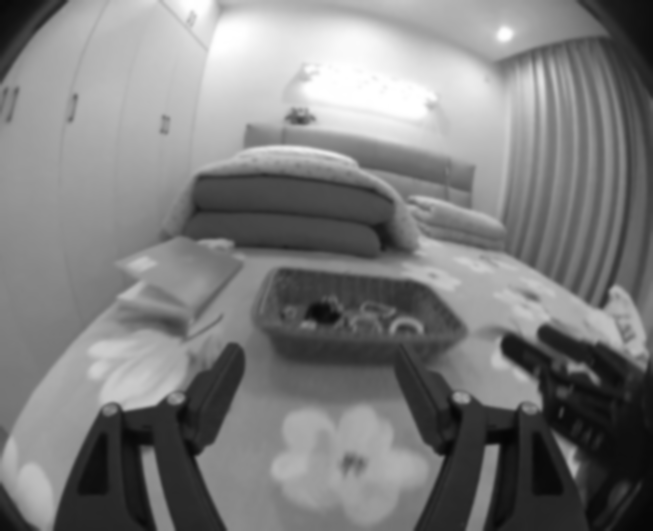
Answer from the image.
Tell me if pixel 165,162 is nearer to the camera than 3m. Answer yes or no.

Yes

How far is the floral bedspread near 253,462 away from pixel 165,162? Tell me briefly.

approx 1.86m

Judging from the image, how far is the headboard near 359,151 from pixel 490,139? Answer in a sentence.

They're about 1.43m apart.

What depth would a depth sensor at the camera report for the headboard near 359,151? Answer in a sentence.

Its depth is about 1.66m.

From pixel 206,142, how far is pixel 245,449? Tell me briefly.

~2.17m

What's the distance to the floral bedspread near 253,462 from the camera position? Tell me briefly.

Roughly 0.17m.

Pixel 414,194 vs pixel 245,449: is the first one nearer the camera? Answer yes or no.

No

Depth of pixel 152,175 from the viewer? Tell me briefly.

1.25m, roughly.

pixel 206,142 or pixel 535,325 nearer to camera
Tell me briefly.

Pixel 535,325, I think.

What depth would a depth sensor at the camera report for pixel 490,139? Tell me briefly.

Maybe 1.76m.

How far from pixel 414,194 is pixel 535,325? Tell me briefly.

Around 1.53m, point to point.

